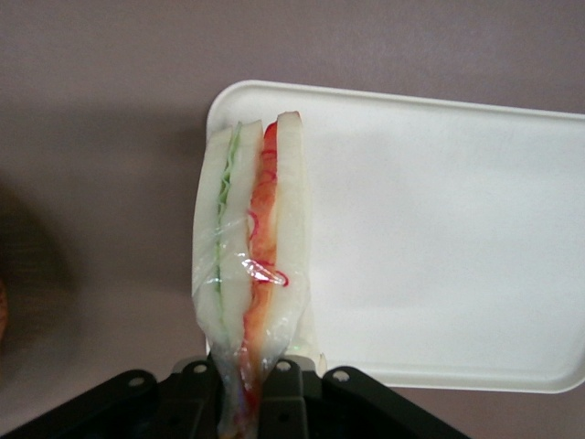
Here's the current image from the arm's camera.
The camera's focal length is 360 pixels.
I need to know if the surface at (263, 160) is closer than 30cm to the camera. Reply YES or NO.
YES
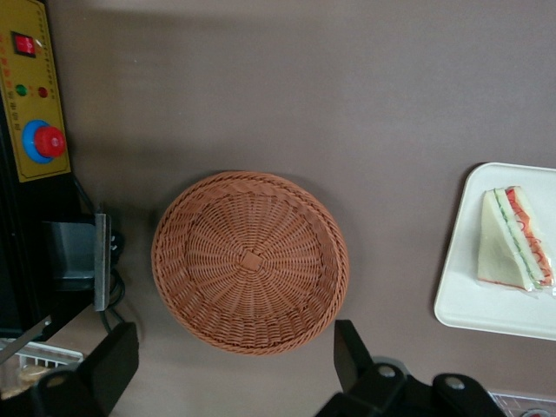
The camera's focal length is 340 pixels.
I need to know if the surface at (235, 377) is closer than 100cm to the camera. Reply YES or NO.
YES
